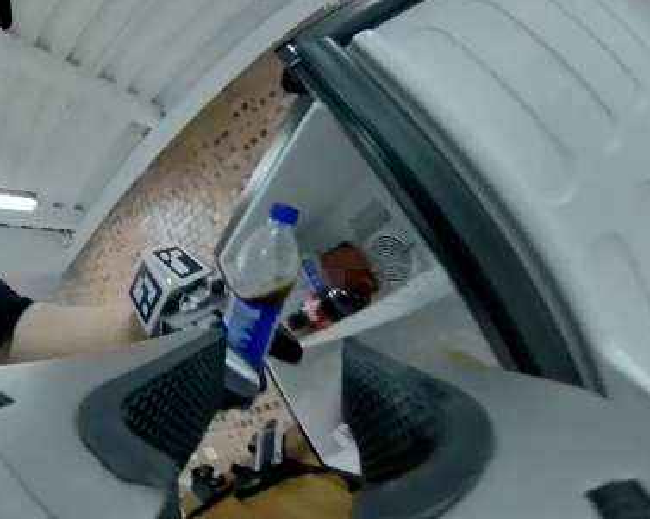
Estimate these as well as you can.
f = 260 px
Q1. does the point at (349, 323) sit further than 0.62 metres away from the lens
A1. no

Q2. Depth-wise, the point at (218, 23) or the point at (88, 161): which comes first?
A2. point at (218, 23)

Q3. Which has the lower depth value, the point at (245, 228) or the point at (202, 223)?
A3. point at (245, 228)

